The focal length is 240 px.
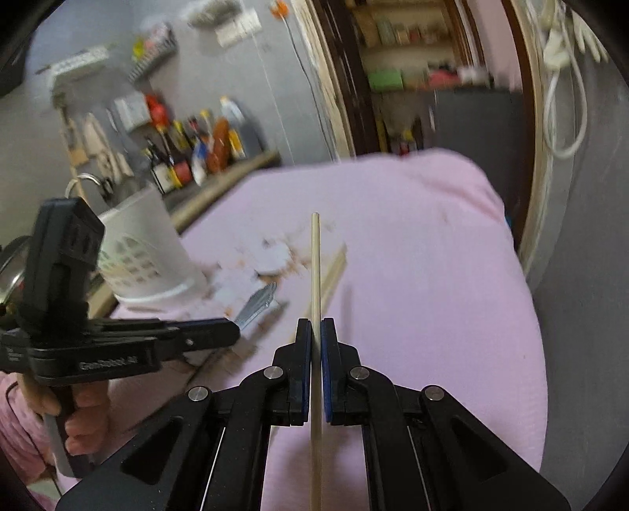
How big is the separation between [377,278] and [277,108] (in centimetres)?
74.1

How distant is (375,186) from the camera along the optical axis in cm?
32.7

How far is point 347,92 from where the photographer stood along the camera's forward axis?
722 millimetres

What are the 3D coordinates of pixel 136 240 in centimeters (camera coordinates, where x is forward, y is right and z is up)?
(19.7, -17.8, 2.2)

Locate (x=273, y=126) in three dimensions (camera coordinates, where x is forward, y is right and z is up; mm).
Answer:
(738, -135, 471)

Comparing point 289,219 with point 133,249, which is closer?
point 133,249

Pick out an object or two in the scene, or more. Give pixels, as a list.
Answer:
- pale round stick [315, 267]

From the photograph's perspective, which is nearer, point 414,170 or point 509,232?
point 509,232

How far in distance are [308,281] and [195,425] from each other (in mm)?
176

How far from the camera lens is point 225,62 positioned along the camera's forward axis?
59.6 cm

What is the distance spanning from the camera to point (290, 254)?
0.258 meters

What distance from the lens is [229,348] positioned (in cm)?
18.0

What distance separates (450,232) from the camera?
0.694 feet

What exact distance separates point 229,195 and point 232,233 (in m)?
0.179

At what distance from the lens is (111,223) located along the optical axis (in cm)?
18.0

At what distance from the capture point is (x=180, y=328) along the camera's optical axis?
0.439 ft

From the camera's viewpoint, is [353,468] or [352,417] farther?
[353,468]

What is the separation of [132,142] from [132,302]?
2.881ft
